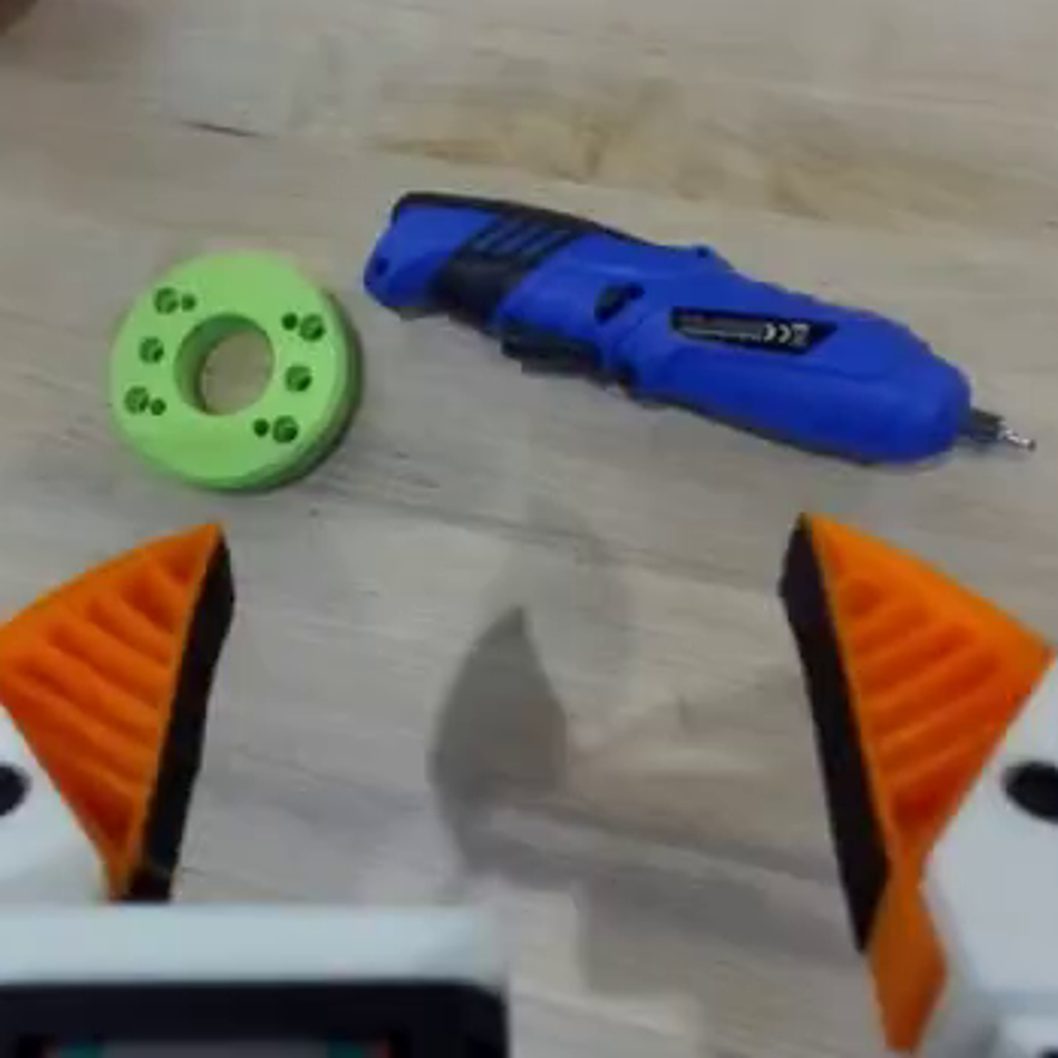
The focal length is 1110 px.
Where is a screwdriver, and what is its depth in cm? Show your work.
Pixel: (671, 331)
Endpoints: (380, 235), (1000, 426)
Size in the image = √((1000 - 380)² + (426 - 235)²) = 649 px
Real size ≈ 21.9 cm
Distance = focal length · real size / size in the image = 1110 · 21.9 / 649 = 37.5 cm
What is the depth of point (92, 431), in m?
0.425
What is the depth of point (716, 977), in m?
0.359
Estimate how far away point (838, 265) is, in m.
0.397
